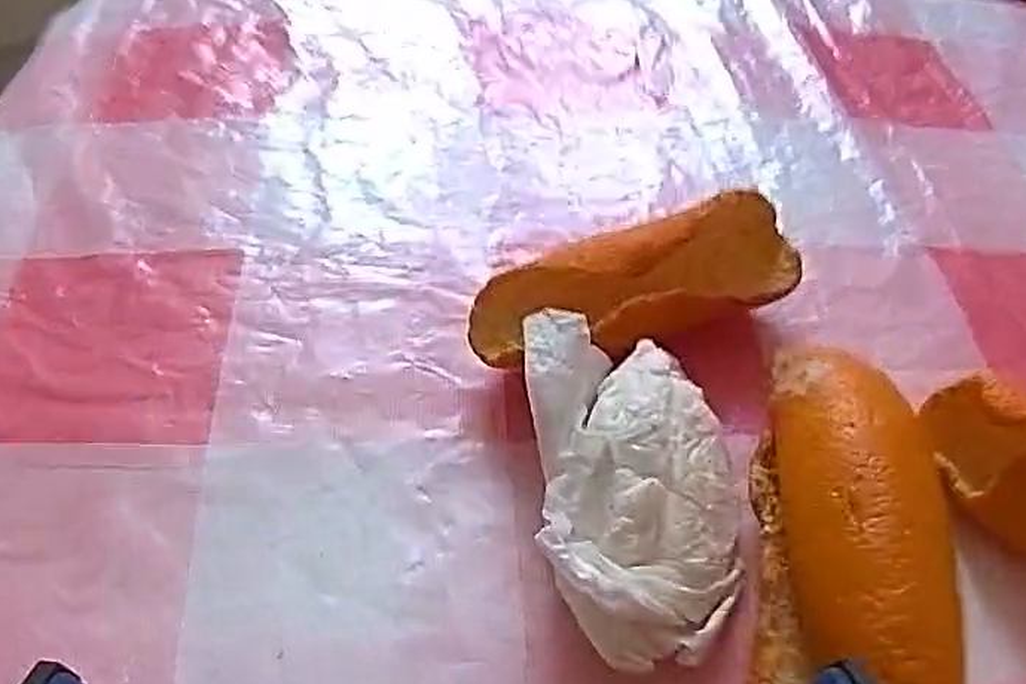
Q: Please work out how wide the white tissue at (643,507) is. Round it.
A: Around 3 centimetres across.
